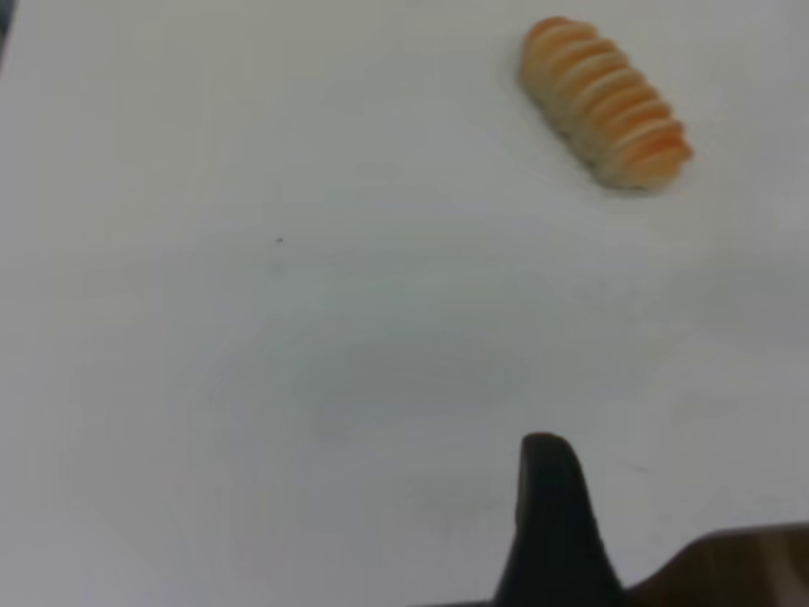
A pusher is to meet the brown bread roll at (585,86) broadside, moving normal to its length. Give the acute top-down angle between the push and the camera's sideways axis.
25°
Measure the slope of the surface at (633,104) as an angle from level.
3°
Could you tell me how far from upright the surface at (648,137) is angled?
71°
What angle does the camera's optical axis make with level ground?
63°
